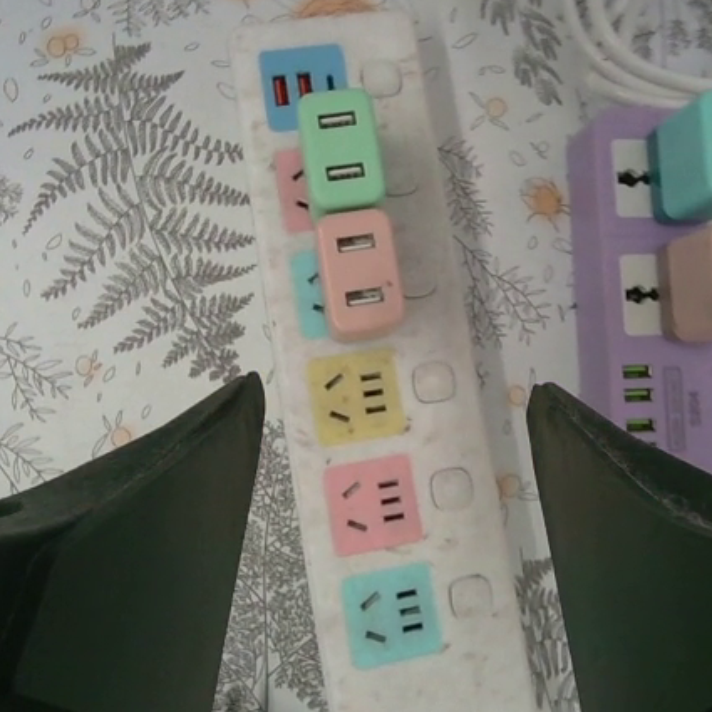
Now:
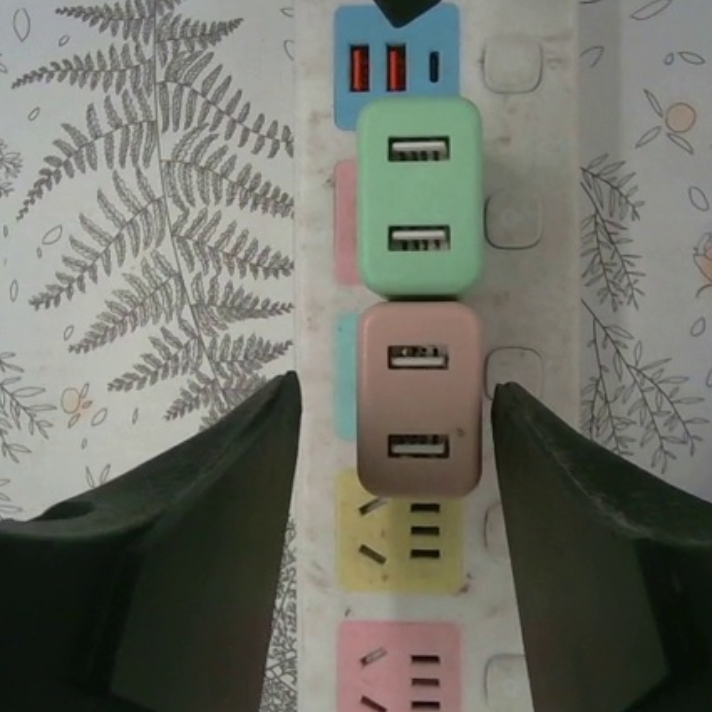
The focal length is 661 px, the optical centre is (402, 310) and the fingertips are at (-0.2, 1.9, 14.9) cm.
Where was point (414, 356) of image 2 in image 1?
[353, 244]
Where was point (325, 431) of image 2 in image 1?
[294, 334]
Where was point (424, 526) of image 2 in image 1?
[372, 390]
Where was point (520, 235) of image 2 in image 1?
[404, 185]
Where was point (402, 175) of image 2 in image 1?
[329, 135]
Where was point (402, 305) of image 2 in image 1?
[341, 214]
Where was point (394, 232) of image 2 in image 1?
[329, 170]
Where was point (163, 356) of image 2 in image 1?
[155, 319]
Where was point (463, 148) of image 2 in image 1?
[363, 117]
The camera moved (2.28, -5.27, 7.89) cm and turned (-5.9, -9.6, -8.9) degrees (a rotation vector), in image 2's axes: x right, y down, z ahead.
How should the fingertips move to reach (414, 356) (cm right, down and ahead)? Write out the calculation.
In image 1: (353, 244)
Lens distortion: small
Corrected for the turn = (353, 244) rotated by (5.9, 9.6, 8.9) degrees = (480, 176)
Disparity in y = 176 - 356 = -180 px
Pixels from centre = 176 - 310 = -134 px
Depth = (focal length × move down - pixels from centre × move ahead) / disparity = (661 × (-5.27) - (-134) × 7.89) / (-180) = (-3483.47 - (-1057.26)) / (-180) = -2426.21 / (-180) = 13.5 cm
Right of the camera = (x - centre x) × depth / focal length = (414 - 402) × 13.5 / 661 = 0.2 cm
Down from the camera = (y - centre y) × depth / focal length = (356 - 310) × 13.5 / 661 = 0.9 cm
From the fingertips = (right, down, depth) - fingertips = (0.2, 0.9, 13.5) - (-0.2, 1.9, 14.9) = (0.4, -1.0, -1.4) cm
Between the fingers? maybe
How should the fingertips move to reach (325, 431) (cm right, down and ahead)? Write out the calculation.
In image 1: (294, 334)
Lens distortion: small
Corrected for the turn = (294, 334) rotated by (5.9, 9.6, 8.9) degrees = (408, 258)
Disparity in y = 258 - 431 = -173 px
Pixels from centre = 258 - 310 = -52 px
Depth = (focal length × move down - pixels from centre × move ahead) / disparity = (661 × (-5.27) - (-52) × 7.89) / (-173) = (-3483.47 - (-410.28)) / (-173) = -3073.19 / (-173) = 17.8 cm
Right of the camera = (x - centre x) × depth / focal length = (325 - 402) × 17.8 / 661 = -2.1 cm
Down from the camera = (y - centre y) × depth / focal length = (431 - 310) × 17.8 / 661 = 3.3 cm
From the fingertips = (right, down, depth) - fingertips = (-2.1, 3.3, 17.8) - (-0.2, 1.9, 14.9) = (-1.9, 1.4, 2.9) cm
Between the fingers? no
